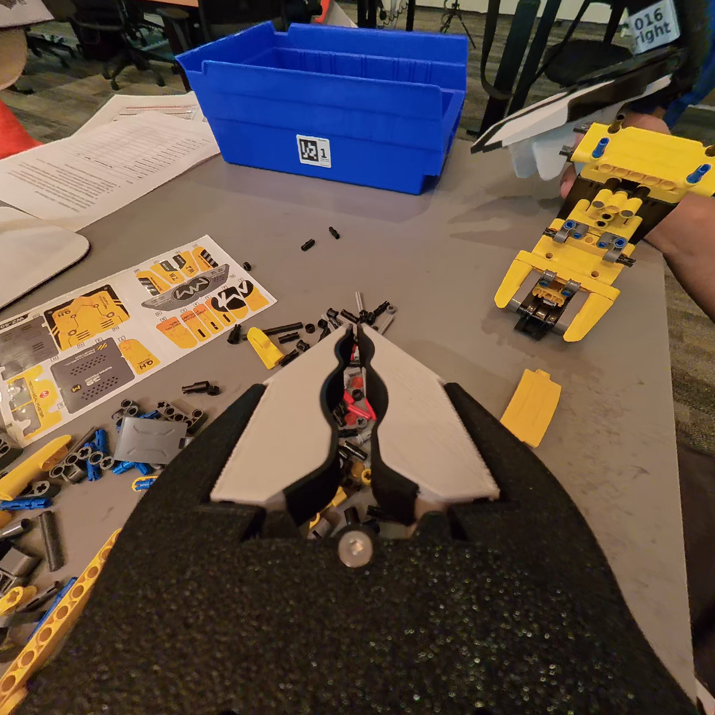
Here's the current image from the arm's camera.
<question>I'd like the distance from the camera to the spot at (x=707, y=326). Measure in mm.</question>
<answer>~1225 mm</answer>
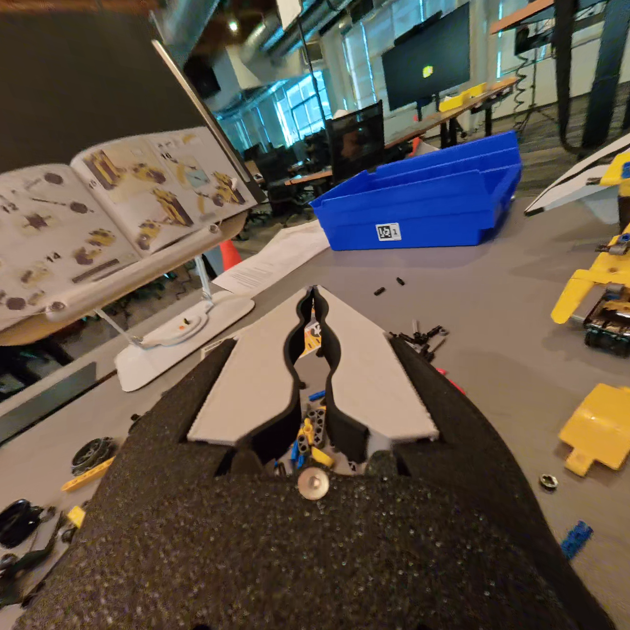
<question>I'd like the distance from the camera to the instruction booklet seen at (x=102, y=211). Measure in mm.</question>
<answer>~308 mm</answer>
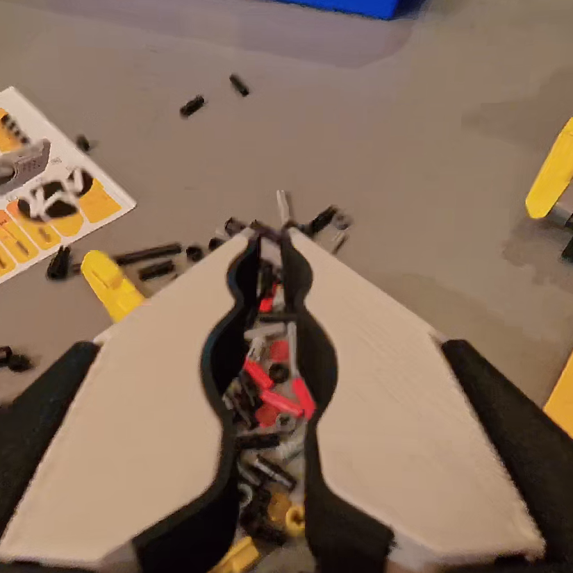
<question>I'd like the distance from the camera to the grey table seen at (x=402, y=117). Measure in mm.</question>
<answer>~314 mm</answer>
